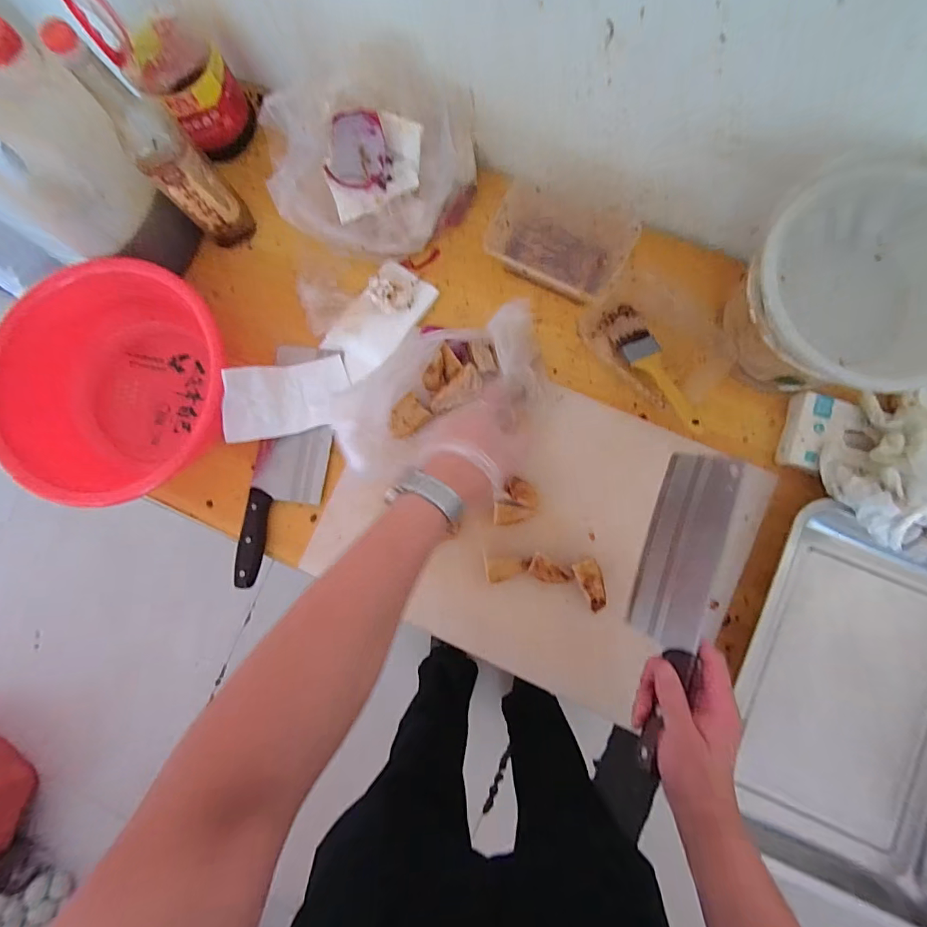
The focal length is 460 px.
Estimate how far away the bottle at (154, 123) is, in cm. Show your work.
Edge pixels: (51, 19), (241, 244)
Real size parallel to the image plane ≈ 33.6 cm
Size in pixels = √((241 - 51)² + (244 - 19)²) = 294 px
Distance from the camera = focal length · real size / size in pixels = 460 · 33.6 / 294 = 52.6 cm
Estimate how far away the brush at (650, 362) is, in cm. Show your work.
Edge pixels: (613, 308), (693, 431)
Real size parallel to the image plane ≈ 17.6 cm
Size in pixels = √((693 - 613)² + (431 - 308)²) = 147 px
Distance from the camera = focal length · real size / size in pixels = 460 · 17.6 / 147 = 55.1 cm
